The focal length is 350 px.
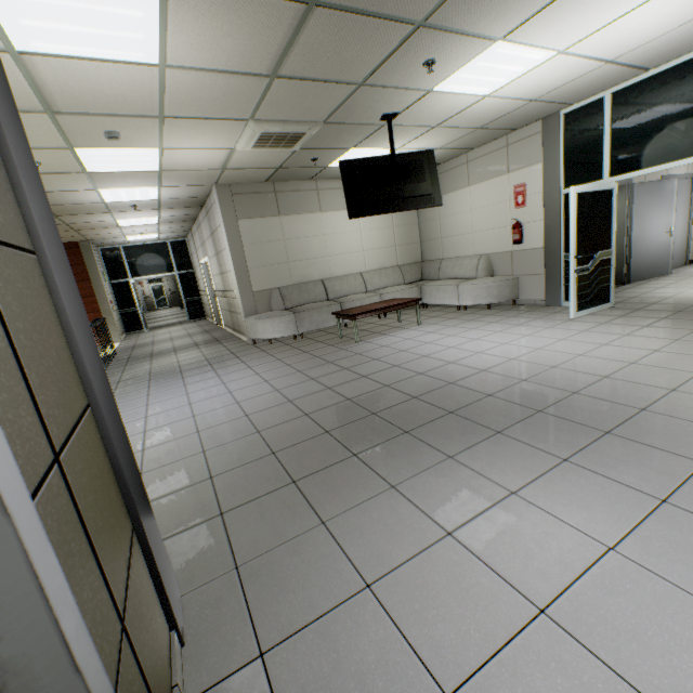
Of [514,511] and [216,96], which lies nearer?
[514,511]

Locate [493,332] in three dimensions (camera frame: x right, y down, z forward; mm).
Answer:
(2311, -213, 5457)

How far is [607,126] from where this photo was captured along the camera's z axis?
528 centimetres

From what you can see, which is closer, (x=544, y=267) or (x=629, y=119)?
(x=629, y=119)

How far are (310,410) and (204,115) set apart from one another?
11.7ft

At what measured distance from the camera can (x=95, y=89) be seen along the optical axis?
124 inches

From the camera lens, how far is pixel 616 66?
14.5 ft

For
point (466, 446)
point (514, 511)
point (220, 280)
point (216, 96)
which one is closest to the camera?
point (514, 511)

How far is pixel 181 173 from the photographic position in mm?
5887

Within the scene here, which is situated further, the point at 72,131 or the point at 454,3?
the point at 72,131

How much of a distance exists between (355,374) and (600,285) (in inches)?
173

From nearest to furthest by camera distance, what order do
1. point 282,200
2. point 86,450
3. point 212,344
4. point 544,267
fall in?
point 86,450
point 544,267
point 282,200
point 212,344

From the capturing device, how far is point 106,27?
2.46 meters

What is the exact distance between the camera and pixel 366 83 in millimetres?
3842

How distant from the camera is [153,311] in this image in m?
26.5

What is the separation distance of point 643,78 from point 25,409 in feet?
24.2

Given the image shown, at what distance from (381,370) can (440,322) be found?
9.28 feet

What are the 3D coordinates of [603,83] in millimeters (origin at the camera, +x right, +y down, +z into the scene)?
(3644, -3721, 4910)

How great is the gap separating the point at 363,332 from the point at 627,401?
4.64 m

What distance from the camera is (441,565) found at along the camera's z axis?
5.34 ft

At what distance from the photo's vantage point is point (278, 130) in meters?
4.59

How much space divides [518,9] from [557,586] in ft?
13.9

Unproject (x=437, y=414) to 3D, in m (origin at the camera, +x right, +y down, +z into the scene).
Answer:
(0.82, 0.61, 3.10)
